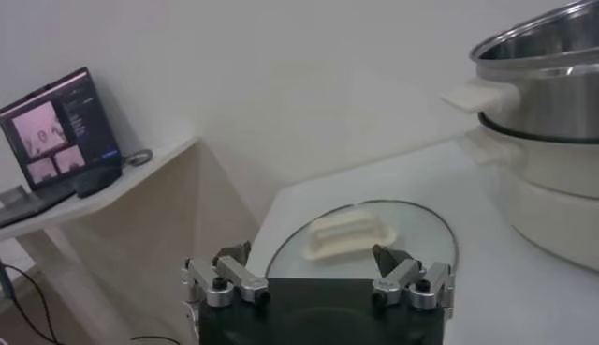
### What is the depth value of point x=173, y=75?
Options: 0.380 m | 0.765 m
0.765 m

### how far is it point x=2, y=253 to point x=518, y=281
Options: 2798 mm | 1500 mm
1500 mm

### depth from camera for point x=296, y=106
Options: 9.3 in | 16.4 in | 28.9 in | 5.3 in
28.9 in

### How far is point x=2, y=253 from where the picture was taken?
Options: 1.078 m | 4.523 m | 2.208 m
1.078 m

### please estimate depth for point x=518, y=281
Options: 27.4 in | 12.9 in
12.9 in

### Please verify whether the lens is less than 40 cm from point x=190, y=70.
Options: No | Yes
No

